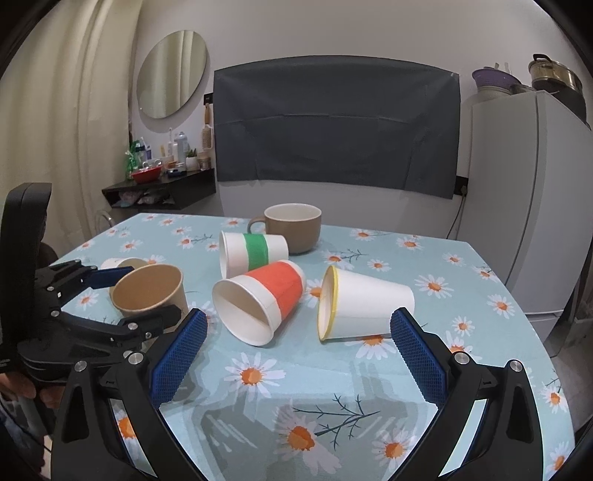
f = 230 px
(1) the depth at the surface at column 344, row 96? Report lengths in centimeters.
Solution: 78.8
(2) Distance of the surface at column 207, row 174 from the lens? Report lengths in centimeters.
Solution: 104.4
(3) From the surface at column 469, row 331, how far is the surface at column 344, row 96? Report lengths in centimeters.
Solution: 93.4
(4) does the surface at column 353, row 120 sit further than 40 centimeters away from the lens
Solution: Yes.
